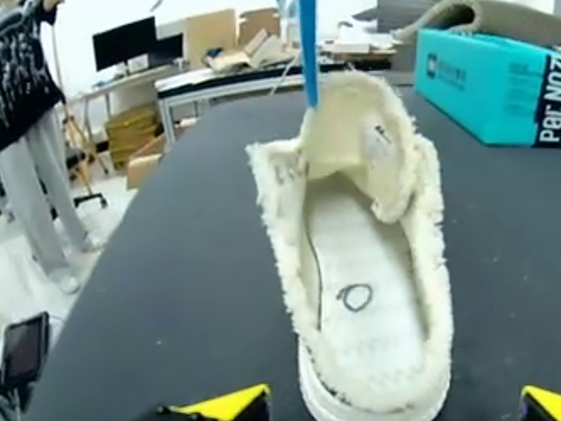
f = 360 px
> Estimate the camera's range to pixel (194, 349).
213 mm.
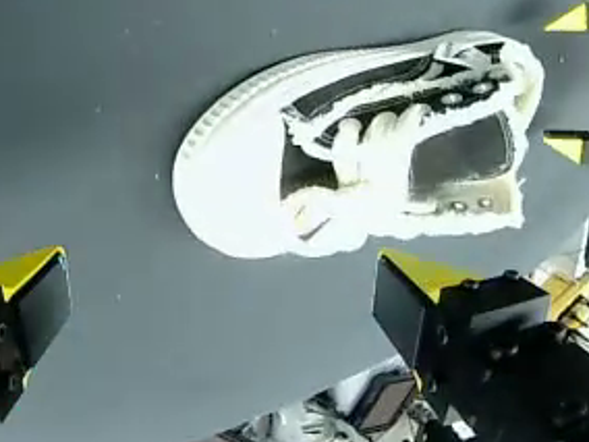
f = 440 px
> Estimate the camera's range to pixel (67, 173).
218 mm.
